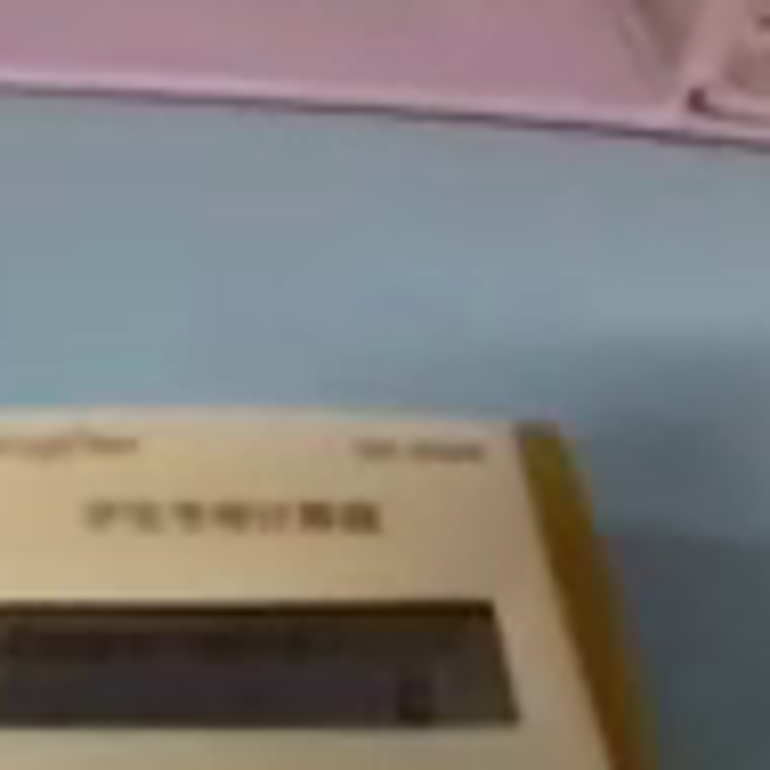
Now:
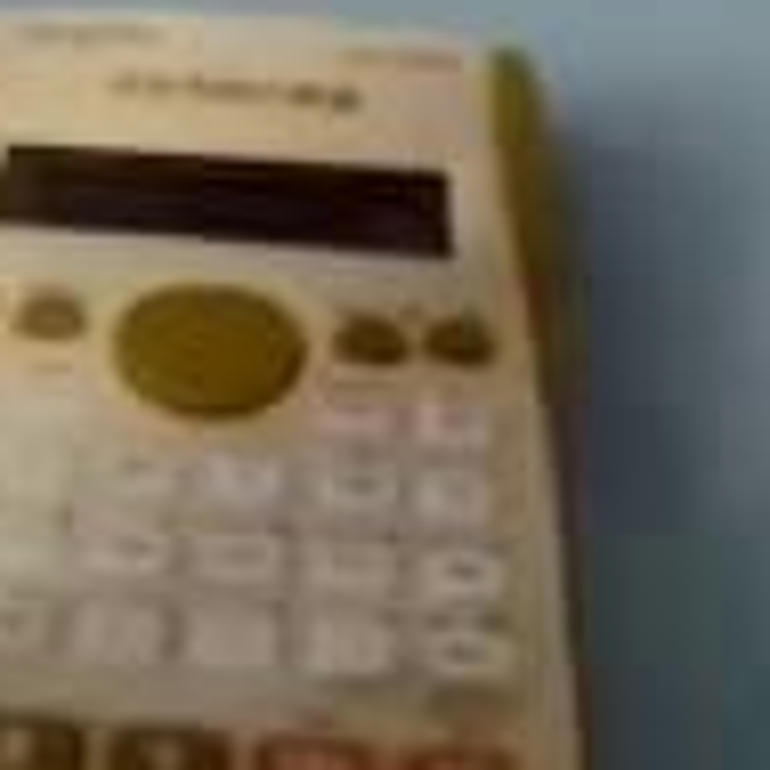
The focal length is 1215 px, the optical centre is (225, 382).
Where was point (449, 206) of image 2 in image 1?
moved
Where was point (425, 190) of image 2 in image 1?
moved
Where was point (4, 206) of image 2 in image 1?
moved
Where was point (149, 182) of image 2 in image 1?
moved
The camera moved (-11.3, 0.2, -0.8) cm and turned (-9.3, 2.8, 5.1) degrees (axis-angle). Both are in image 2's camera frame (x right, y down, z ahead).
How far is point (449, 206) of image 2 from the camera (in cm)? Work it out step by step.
In image 1: it moved, so can't triangulate
Estimated depth: about 13.6 cm
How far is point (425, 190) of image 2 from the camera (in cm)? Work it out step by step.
In image 1: it moved, so can't triangulate
Estimated depth: about 13.7 cm
